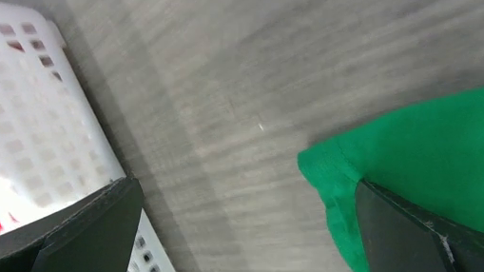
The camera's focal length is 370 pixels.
- sideways offset the cloth at (472, 156) vs gripper
- Estimate: 2.9 in to the right.
